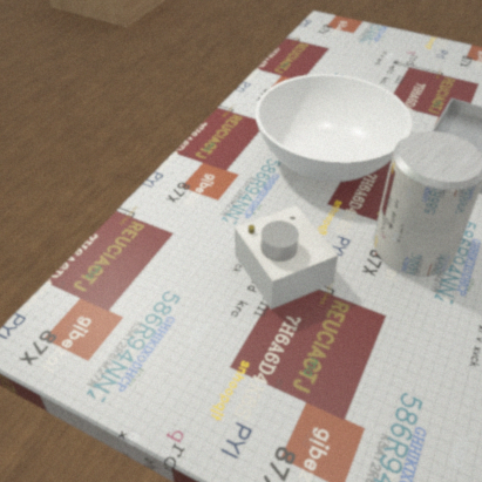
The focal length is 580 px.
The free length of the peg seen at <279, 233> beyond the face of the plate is 17 mm.
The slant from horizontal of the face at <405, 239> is 90°.
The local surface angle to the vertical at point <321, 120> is 48°.
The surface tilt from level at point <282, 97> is 69°.
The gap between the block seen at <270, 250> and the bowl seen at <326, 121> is 48 mm.
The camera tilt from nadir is 44°.
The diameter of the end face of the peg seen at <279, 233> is 31 mm.
